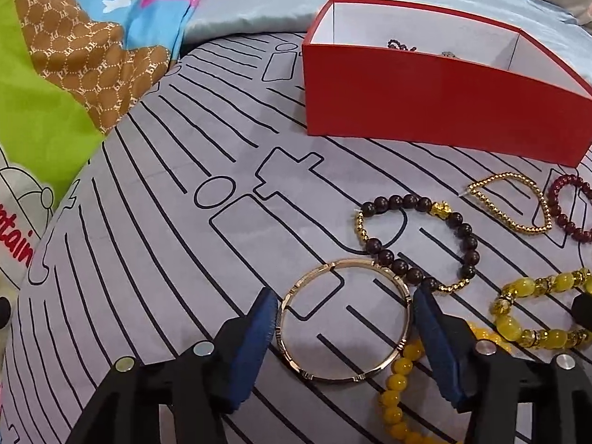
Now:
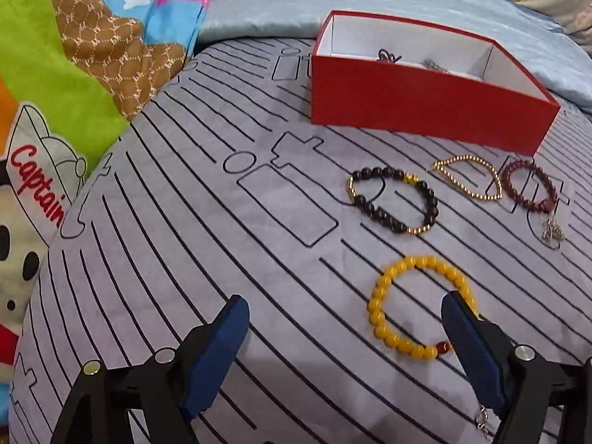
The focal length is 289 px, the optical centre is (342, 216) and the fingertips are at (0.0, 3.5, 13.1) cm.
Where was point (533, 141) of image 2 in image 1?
[577, 149]
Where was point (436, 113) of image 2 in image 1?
[467, 117]
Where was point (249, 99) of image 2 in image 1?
[234, 106]
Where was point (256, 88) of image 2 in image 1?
[242, 92]
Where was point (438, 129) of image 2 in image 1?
[466, 137]
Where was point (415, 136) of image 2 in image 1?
[441, 148]
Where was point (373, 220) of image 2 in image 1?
[393, 274]
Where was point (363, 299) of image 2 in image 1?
[376, 389]
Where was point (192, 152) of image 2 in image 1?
[161, 178]
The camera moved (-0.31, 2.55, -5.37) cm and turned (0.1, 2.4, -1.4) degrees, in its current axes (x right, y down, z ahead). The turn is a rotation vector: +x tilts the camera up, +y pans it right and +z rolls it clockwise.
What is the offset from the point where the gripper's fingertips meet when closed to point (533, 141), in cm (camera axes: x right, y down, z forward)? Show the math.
Match in image 1: (577, 149)
Lens distortion: too large to triangulate
Estimated depth ≈ 23.2 cm
Right of the camera ≈ 18.7 cm
Down from the camera ≈ -7.3 cm
Offset = (right, down, depth) − fingertips = (18.7, -7.3, 23.2) − (0.0, 3.5, 13.1) = (18.7, -10.8, 10.1) cm
If I closed now, would that point be between the fingertips? no
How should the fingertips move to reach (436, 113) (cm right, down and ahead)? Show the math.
Match in image 1: (467, 117)
Lens distortion: too large to triangulate
Estimated depth ≈ 22.3 cm
Right of the camera ≈ 7.9 cm
Down from the camera ≈ -8.7 cm
Offset = (right, down, depth) − fingertips = (7.9, -8.7, 22.3) − (0.0, 3.5, 13.1) = (7.9, -12.2, 9.2) cm
If I closed now, would that point be between the fingertips? no
